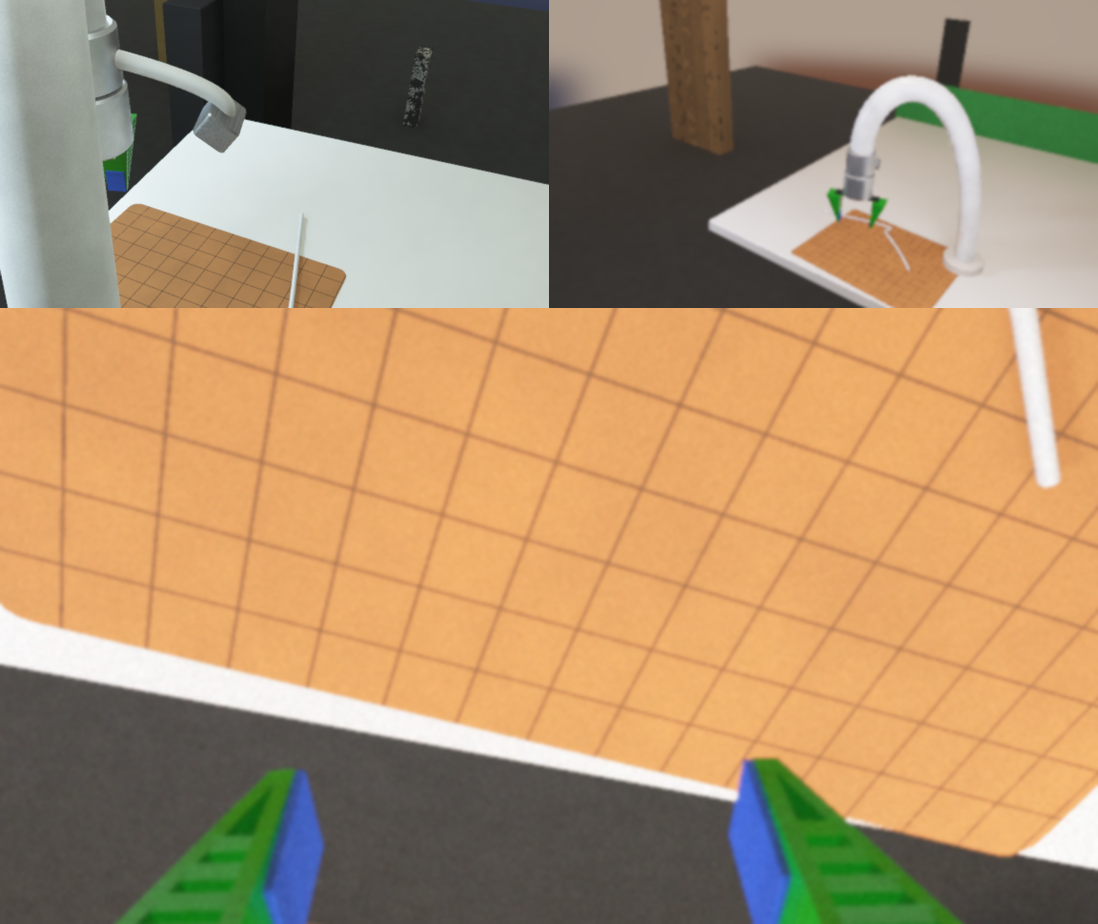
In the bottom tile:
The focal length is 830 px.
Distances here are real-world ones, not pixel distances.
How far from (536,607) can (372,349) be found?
0.260 ft

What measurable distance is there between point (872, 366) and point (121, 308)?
16.7 centimetres

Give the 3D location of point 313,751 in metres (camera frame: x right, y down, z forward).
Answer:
(-0.434, 0.251, 1.505)

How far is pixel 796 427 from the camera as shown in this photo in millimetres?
201

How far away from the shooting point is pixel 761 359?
0.191m

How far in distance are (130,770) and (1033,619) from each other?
1.598 meters

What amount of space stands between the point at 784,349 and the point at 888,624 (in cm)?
8.8

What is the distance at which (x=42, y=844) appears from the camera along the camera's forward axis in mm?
1621

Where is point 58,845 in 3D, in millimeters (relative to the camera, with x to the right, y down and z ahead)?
(-986, 464, 1627)

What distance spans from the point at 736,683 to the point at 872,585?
4.7 centimetres

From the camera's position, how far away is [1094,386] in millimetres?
198

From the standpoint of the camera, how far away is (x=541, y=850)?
1.680 meters

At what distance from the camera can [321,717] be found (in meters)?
0.247

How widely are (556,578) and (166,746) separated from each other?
4.816 feet

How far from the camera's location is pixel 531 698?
24.5cm

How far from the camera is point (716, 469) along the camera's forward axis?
20.6 cm

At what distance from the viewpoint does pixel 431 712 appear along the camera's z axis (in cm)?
24.7

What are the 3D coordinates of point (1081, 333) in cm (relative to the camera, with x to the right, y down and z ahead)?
(11.9, -6.3, 19.1)
